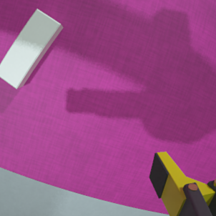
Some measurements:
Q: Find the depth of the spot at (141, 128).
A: About 24.4 cm from the camera.
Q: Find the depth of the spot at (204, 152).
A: About 26.2 cm from the camera.
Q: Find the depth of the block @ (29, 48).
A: About 18.7 cm from the camera.
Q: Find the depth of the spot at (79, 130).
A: About 23.7 cm from the camera.
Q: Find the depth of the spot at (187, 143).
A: About 25.6 cm from the camera.
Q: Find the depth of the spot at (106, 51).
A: About 22.0 cm from the camera.
